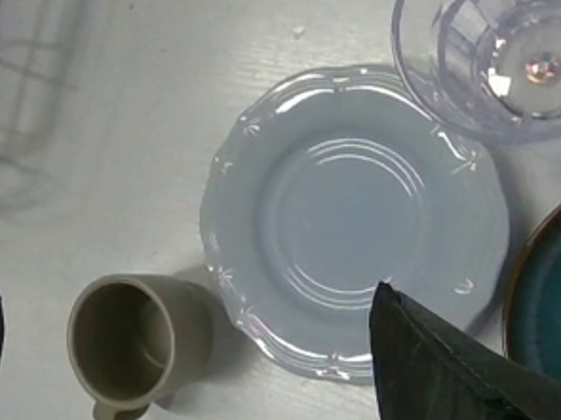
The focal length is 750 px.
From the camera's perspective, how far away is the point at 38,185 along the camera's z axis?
459 millimetres

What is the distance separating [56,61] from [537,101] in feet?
0.92

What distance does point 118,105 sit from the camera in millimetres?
434

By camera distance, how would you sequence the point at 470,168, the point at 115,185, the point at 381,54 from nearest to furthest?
the point at 470,168 → the point at 381,54 → the point at 115,185

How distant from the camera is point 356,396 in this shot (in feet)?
1.21

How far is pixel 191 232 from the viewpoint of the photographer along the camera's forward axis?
0.41 metres

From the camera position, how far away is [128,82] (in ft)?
1.42

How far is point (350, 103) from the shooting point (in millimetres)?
359

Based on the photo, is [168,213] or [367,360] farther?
[168,213]

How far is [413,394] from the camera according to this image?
11.7cm

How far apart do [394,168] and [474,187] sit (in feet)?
0.13

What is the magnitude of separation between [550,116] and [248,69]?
0.500 feet

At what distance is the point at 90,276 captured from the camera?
1.444ft

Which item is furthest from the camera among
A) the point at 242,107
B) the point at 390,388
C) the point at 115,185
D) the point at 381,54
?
the point at 115,185

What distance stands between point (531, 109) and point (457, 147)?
0.118 ft

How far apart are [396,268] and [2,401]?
0.28m

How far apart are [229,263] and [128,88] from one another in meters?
0.13

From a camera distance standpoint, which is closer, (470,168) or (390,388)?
(390,388)

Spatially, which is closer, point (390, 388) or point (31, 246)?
point (390, 388)

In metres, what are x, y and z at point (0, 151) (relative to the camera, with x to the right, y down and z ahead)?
(-0.183, -0.039, 0.473)

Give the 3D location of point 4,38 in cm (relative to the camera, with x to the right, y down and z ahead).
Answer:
(-18.1, -11.2, 47.3)

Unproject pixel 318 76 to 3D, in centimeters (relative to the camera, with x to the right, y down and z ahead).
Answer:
(1.8, -6.4, 36.5)

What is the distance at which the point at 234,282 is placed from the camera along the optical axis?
38.2cm
